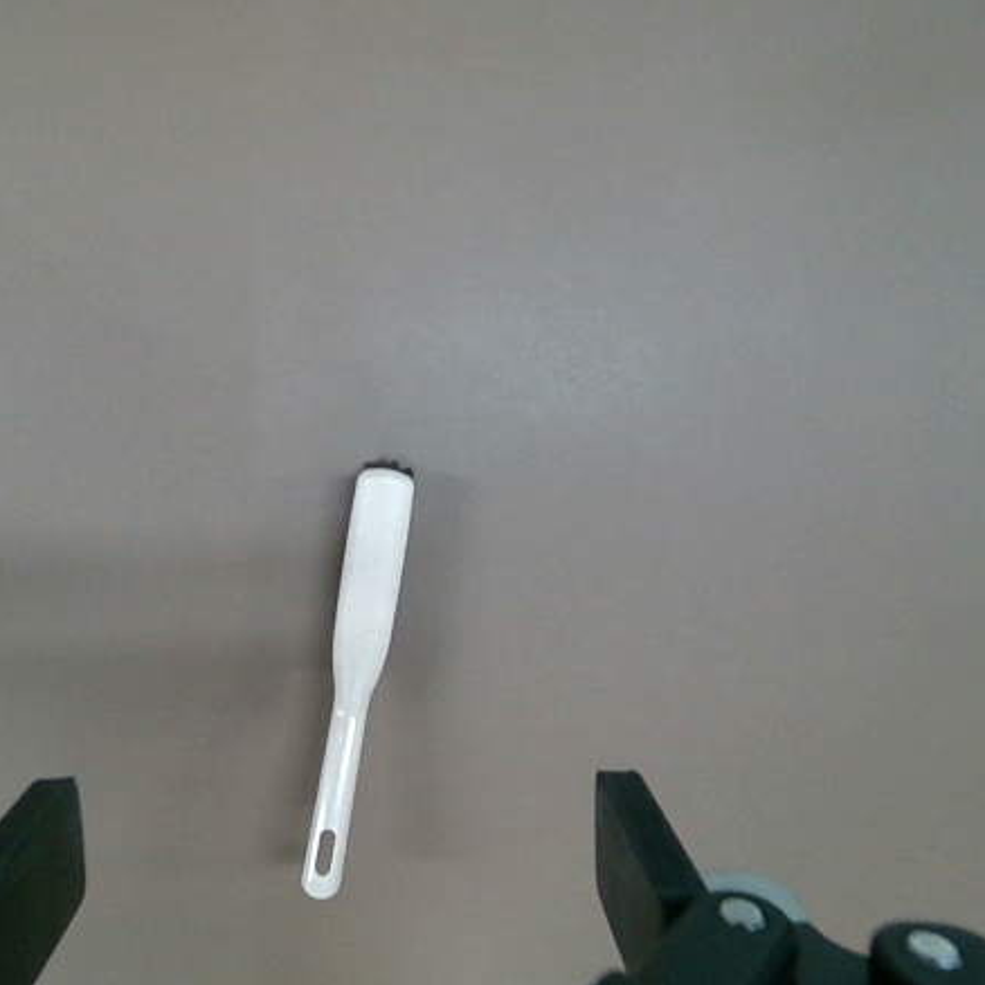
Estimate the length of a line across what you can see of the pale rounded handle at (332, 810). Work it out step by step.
True size ≈ 12.8 cm
Edge pixels: (319, 898), (347, 712)
Size in the image = sqrt((347 - 319)^2 + (898 - 712)^2) = 188 px
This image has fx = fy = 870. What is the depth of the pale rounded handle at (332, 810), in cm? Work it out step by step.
Depth = focal length * true size / size in the image = 870 * 12.8 / 188 = 59.2 cm
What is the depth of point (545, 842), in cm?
64.1
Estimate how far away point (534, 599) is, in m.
0.632
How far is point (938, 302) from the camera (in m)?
0.615
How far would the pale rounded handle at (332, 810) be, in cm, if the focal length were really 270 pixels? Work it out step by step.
Depth = focal length * true size / size in the image = 270 * 12.8 / 188 = 18.4 cm
